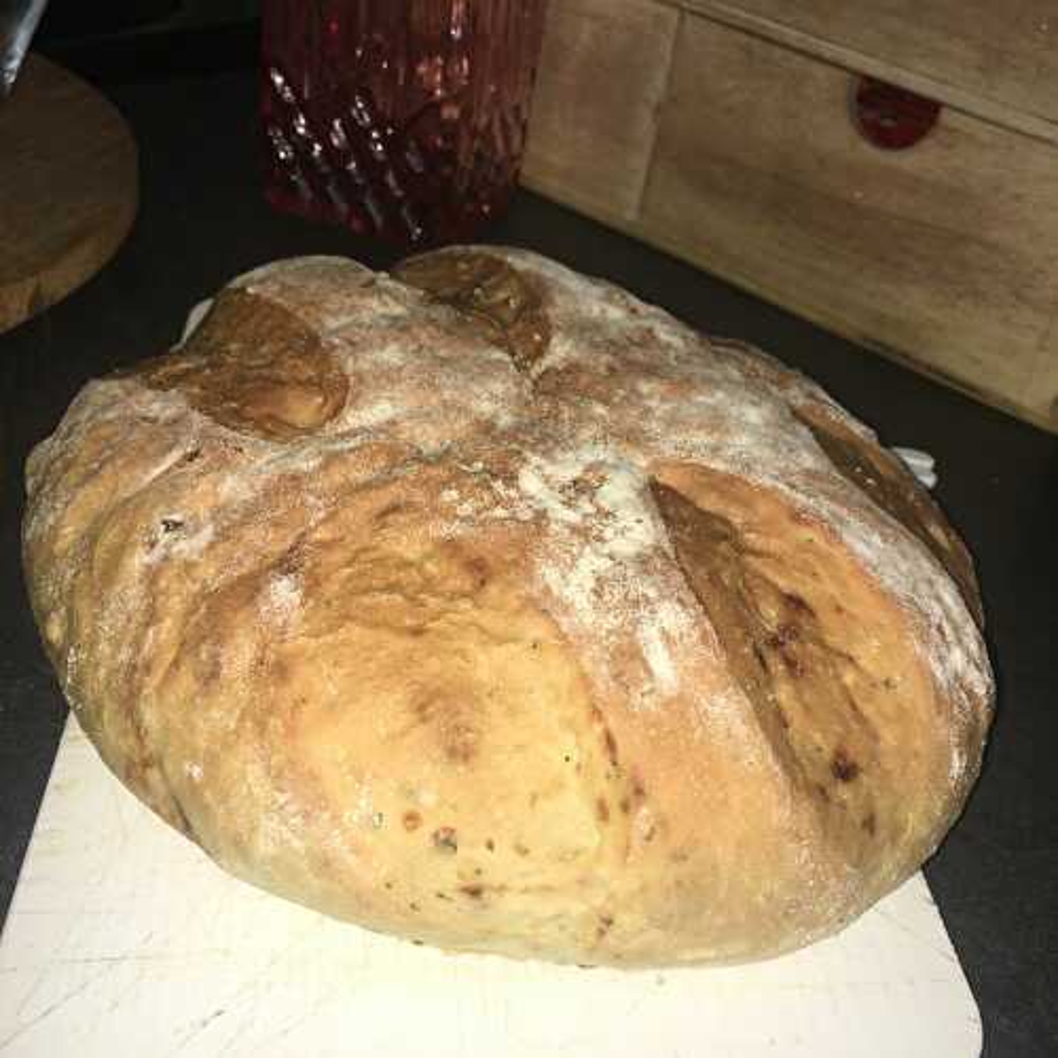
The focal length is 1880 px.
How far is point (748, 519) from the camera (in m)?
0.500
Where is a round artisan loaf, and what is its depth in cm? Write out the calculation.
Position in the image: (506, 612)
Edge pixels: (32, 485), (980, 748)
Apparent size = √((980 − 32)² + (748 − 485)²) = 984 px
Real size ≈ 25.0 cm
Depth = focal length × real size / apparent size = 1880 × 25.0 / 984 = 47.8 cm
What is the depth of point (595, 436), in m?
0.508
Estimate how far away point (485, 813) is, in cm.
44.8
